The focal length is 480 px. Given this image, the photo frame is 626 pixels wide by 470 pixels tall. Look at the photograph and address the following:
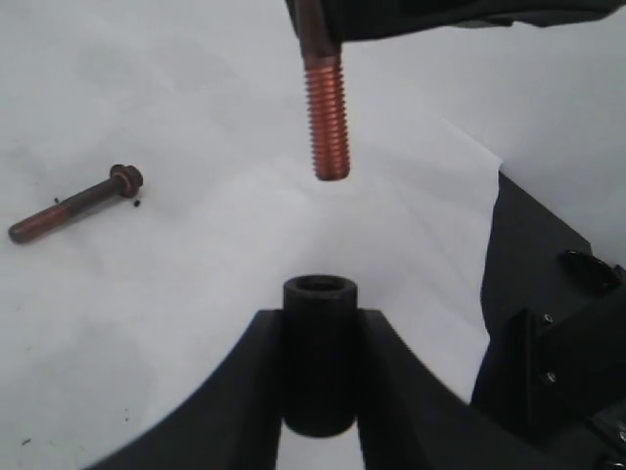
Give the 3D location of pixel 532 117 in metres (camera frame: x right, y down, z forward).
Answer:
(0.278, -0.123, 0.619)

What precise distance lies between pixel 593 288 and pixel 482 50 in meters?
0.311

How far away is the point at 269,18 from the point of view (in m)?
0.557

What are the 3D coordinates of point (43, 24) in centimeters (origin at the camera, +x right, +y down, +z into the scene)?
(-18.7, -13.1, 33.7)

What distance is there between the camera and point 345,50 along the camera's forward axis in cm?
62.3

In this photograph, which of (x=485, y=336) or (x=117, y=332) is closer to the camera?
(x=117, y=332)

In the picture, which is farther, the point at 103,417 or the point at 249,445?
the point at 103,417

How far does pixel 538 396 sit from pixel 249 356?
0.317 meters

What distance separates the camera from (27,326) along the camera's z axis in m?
0.203

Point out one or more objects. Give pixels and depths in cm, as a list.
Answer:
- upright sleeve [321,367]: 10.2 cm

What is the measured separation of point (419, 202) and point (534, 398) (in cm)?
18.9

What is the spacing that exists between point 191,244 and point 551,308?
346 millimetres

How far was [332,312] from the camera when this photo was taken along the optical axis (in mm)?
101

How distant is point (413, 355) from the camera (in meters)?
0.093

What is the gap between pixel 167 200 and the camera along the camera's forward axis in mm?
290

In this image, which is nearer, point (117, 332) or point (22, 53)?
point (117, 332)

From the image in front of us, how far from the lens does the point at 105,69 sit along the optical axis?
341 mm

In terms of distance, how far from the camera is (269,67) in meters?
0.477
